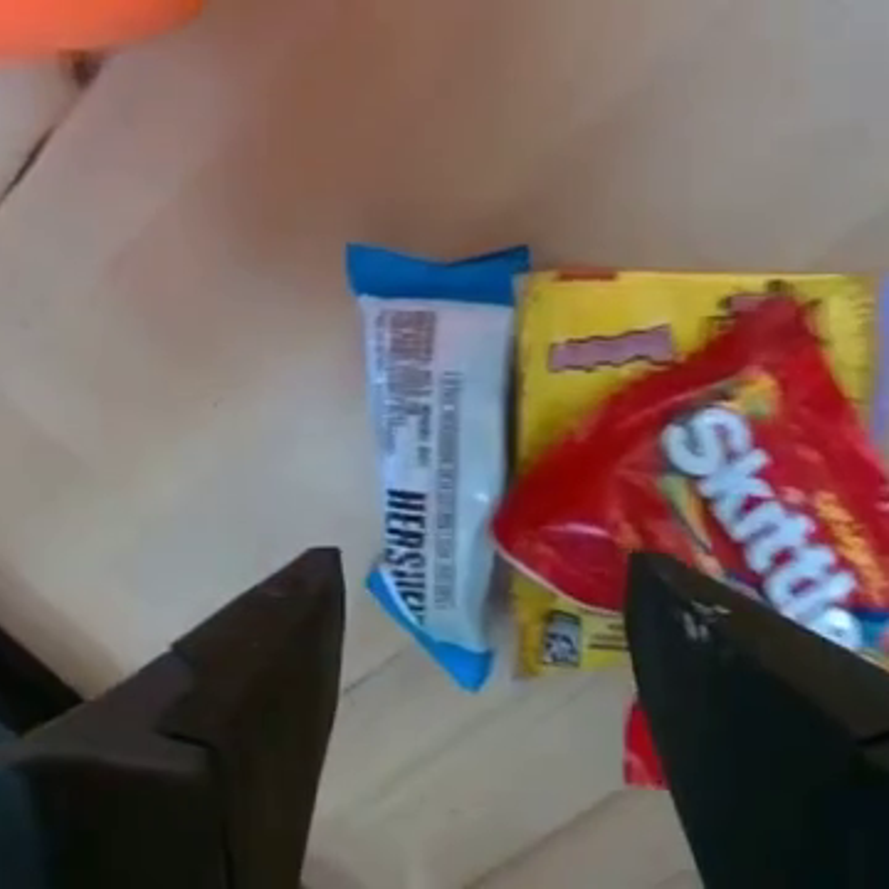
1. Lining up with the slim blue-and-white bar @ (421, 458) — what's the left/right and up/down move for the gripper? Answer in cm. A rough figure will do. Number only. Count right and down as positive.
-1, +0
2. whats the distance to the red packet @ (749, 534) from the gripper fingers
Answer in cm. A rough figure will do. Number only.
6
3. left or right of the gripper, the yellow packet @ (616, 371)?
right
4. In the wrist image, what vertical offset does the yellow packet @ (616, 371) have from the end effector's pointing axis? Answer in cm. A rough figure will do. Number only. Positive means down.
-2
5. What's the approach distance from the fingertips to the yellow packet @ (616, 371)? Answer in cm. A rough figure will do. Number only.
5
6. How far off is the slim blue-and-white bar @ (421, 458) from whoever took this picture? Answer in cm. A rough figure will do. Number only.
15
